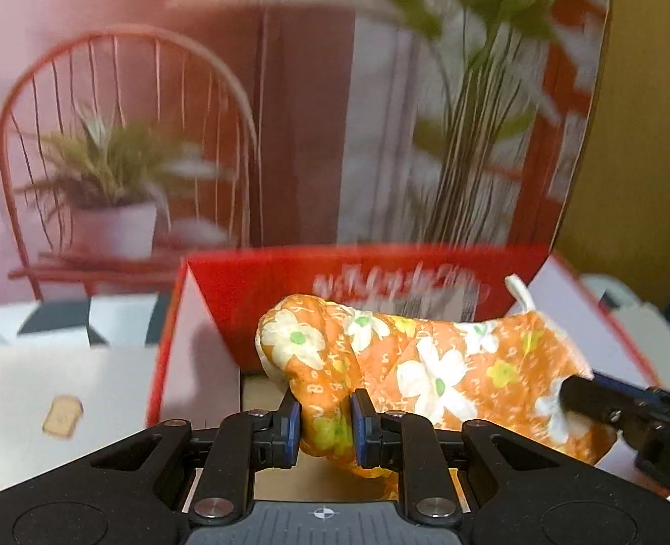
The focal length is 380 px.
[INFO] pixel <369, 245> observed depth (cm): 57
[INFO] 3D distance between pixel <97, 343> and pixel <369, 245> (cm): 40
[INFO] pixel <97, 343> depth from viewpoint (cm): 34
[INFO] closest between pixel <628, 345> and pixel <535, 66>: pixel <628, 345>
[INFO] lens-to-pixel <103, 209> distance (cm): 46
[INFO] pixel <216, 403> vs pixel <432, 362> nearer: pixel <432, 362>
